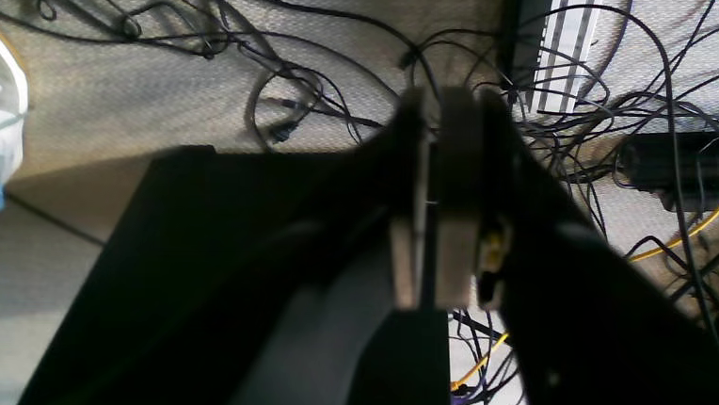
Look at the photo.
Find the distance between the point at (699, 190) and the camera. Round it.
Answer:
Approx. 0.74m.
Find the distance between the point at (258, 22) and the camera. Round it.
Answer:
Approx. 0.65m.
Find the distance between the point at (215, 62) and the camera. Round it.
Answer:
Approx. 0.70m.
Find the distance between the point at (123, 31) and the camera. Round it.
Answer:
Approx. 0.68m.
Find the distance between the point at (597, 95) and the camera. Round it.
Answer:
Approx. 0.67m.
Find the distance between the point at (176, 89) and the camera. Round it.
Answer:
Approx. 0.74m.
